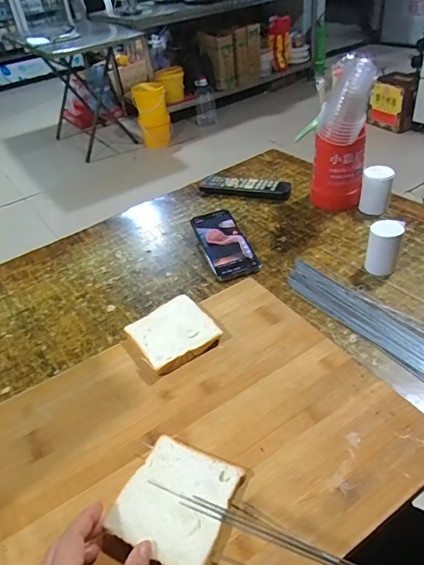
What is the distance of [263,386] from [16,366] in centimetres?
33.1

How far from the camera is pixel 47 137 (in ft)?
8.474

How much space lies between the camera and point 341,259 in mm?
673

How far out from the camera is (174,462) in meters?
0.422

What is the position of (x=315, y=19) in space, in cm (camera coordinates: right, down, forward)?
(59.5, -151.3, 246.3)

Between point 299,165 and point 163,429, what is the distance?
65.6 centimetres

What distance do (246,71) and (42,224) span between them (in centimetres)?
146.0

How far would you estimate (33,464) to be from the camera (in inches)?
17.42

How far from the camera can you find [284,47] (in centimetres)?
253.1

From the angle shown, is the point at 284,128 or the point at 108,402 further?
the point at 284,128

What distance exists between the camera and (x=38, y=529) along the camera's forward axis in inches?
15.57

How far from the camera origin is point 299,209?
2.613 ft

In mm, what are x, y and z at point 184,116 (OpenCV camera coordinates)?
(-166, -1008, 2594)

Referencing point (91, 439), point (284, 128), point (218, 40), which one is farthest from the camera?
point (218, 40)

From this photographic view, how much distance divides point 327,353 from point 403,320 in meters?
0.125

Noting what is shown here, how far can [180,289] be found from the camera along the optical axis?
66.5 centimetres

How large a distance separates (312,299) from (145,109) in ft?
6.568

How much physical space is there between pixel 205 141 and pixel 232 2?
0.761m

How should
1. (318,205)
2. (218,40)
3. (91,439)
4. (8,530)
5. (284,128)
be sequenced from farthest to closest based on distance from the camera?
(218,40)
(284,128)
(318,205)
(91,439)
(8,530)

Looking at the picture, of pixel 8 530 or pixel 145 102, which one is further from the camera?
pixel 145 102

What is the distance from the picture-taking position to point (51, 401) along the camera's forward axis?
505mm

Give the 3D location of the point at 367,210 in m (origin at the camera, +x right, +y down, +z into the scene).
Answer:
(0.275, -0.128, 0.756)
